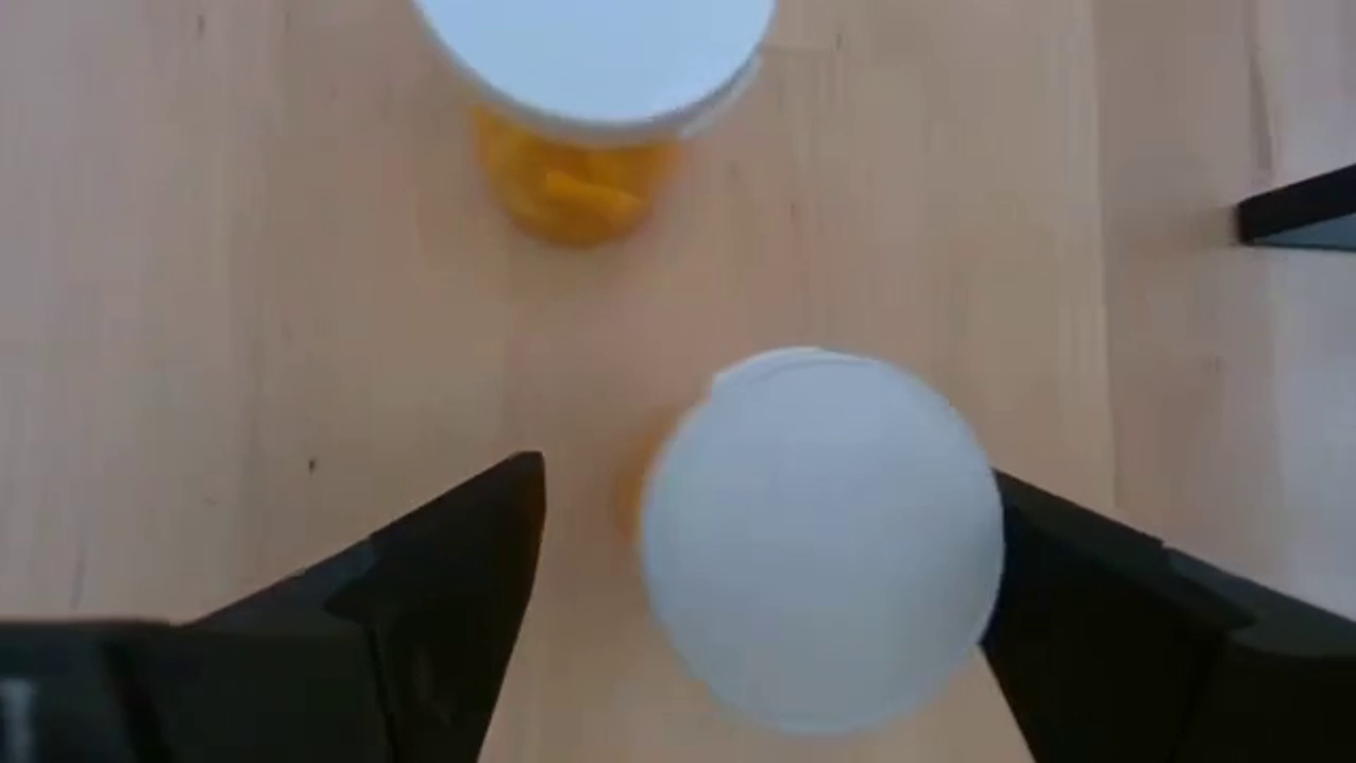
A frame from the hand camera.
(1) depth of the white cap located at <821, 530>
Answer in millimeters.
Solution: 73 millimeters.
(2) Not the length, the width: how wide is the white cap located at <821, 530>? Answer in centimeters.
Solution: 4.1 centimeters.
